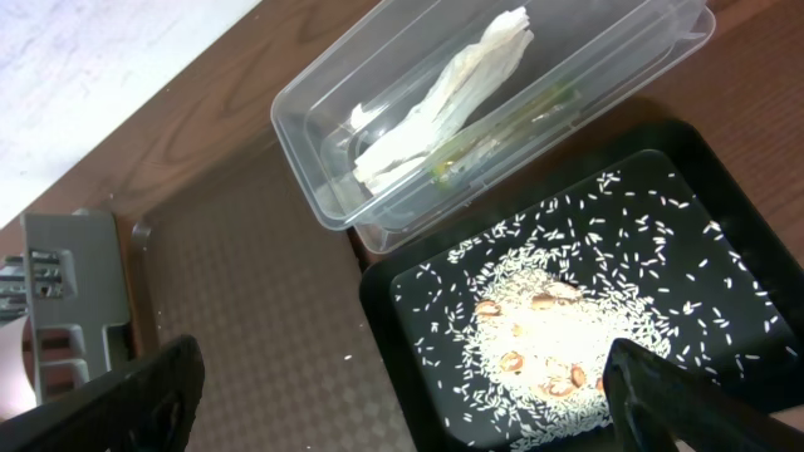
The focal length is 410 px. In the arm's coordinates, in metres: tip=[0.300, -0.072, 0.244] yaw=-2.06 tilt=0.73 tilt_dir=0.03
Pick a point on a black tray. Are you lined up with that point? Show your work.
Black tray: at (766, 388)
Going straight down, the gripper lands at: (528, 323)
Gap right in the image ≈ 0.142 m
Gap up in the image ≈ -0.035 m
Image right, in the arm's axes = (cos(yaw), sin(yaw)) = (cos(-2.06), sin(-2.06)) = (-0.470, -0.883)
Image up, in the arm's axes = (-sin(yaw), cos(yaw)) = (0.883, -0.470)
Move = gap right · image right + gap up · image up = 0.142 · (-0.470, -0.883) + (-0.035) · (0.883, -0.470) = (-0.098, -0.109) m
New position = tip + move = (0.300, -0.072) + (-0.098, -0.109) = (0.202, -0.181) m
Length of the move = √((-0.098)² + (-0.109)²) = 0.147 m
Lined up (within 0.02 m)? 0.147 ≥ 0.02, so no
